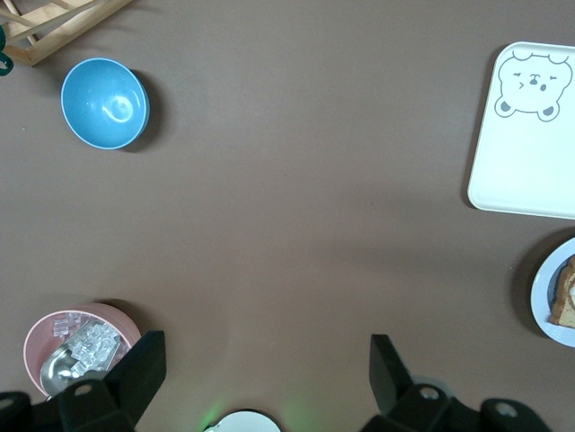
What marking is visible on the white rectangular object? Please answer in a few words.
An upside-down bear outline
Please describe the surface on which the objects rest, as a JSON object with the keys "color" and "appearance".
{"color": "greyish brown", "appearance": "plain and smooth"}
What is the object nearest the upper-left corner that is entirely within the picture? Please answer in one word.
Bowl
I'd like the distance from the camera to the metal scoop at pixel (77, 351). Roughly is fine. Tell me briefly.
Estimated at 25 inches.
